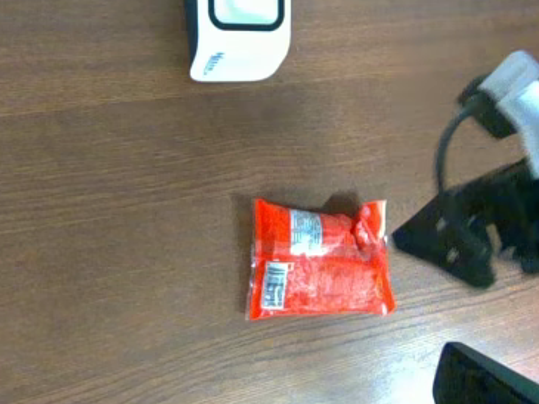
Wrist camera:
The lateral correction needed for the red packet is to the right.
Along the gripper's pointing direction, the red packet lies ahead of the fingertips by 12 in.
